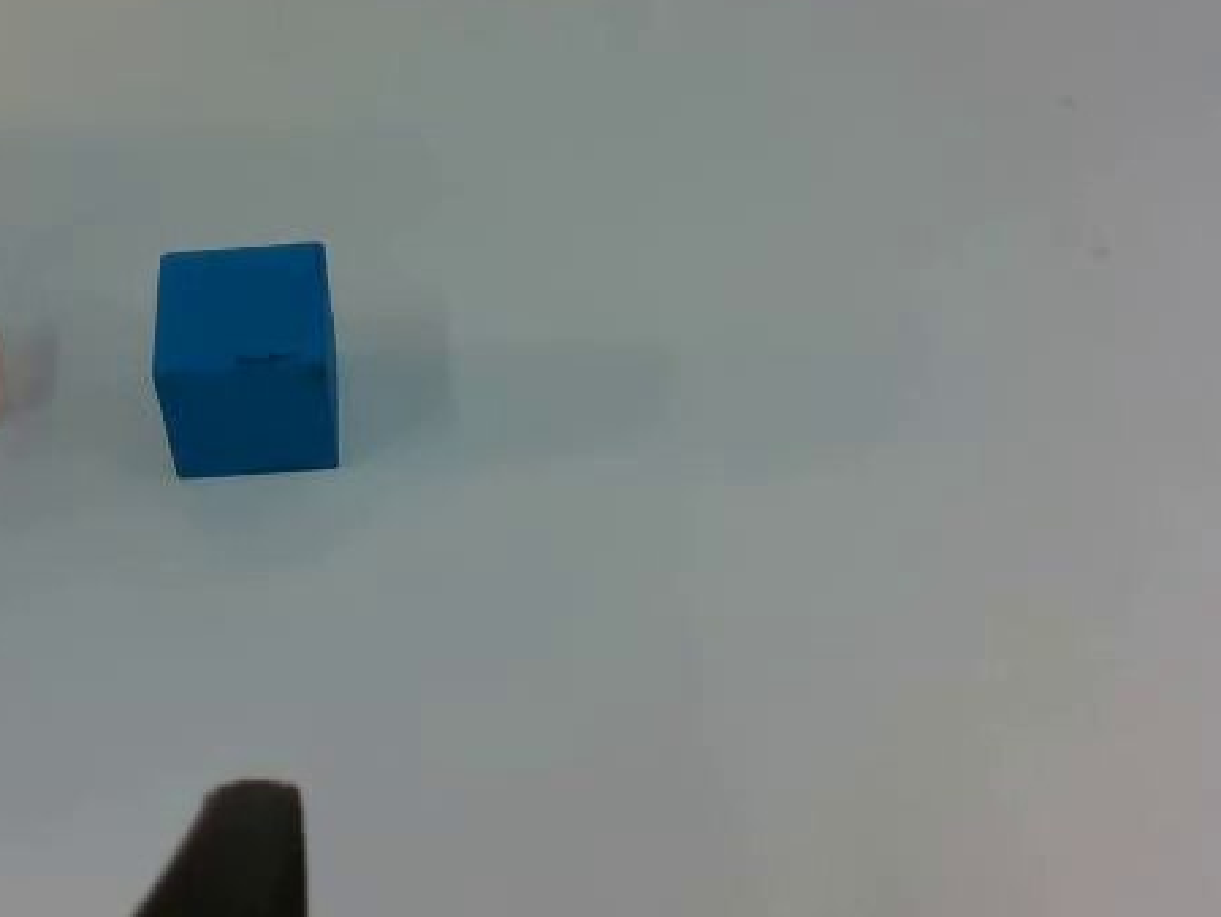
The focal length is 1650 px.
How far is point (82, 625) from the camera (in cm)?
47.0
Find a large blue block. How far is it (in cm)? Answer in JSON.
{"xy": [245, 359], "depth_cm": 46.4}
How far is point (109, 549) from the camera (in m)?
0.487
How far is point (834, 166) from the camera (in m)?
0.575
